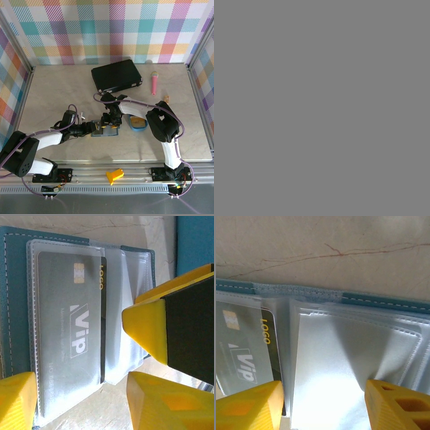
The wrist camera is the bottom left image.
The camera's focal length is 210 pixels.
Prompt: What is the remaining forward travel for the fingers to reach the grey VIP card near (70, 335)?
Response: ~2.7 cm.

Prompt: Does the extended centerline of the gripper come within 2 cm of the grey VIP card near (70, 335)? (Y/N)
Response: Y.

